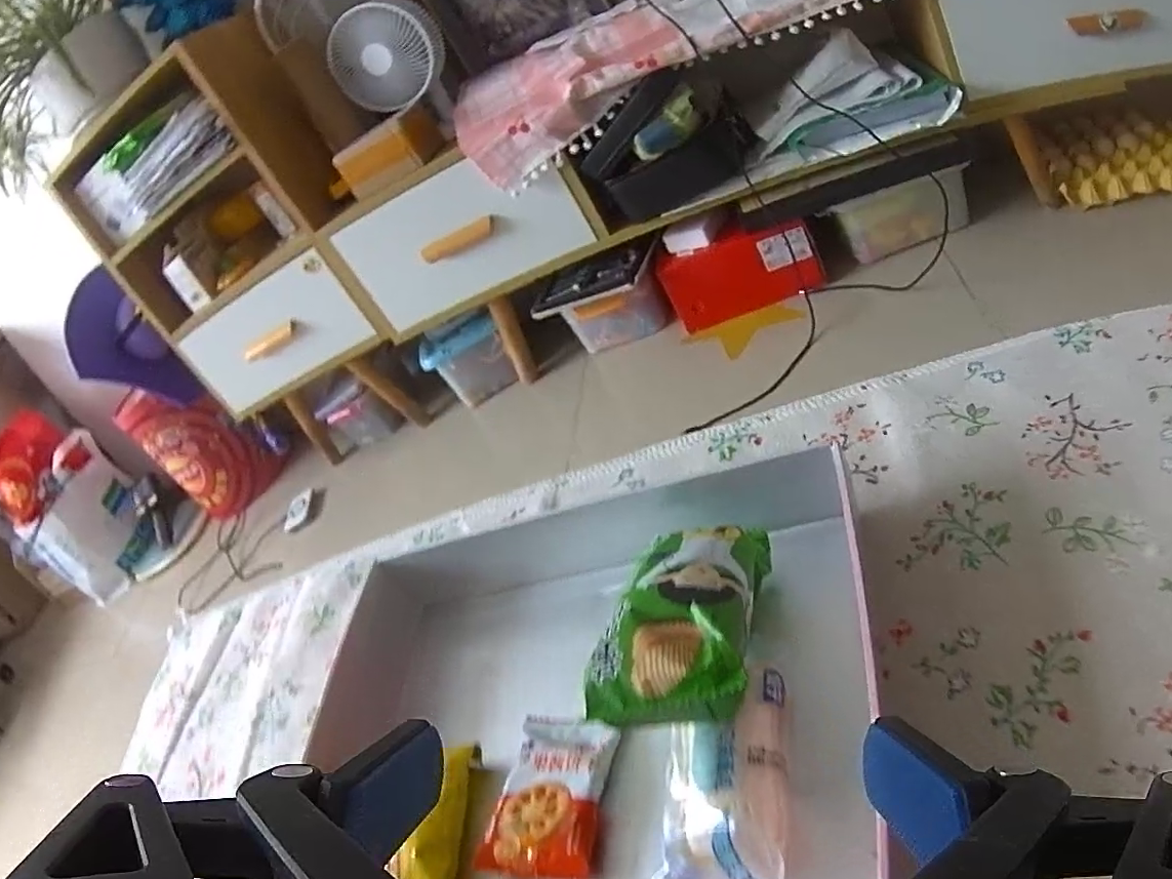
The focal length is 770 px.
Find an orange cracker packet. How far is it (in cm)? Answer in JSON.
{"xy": [548, 815], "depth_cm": 28.6}
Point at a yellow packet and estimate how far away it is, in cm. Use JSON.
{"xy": [428, 862], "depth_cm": 28.2}
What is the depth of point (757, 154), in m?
0.922
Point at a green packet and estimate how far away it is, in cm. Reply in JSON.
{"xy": [667, 658], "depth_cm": 25.5}
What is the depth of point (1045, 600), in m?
0.272
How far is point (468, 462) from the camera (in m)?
1.176
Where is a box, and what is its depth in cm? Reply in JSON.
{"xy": [474, 635], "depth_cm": 39.1}
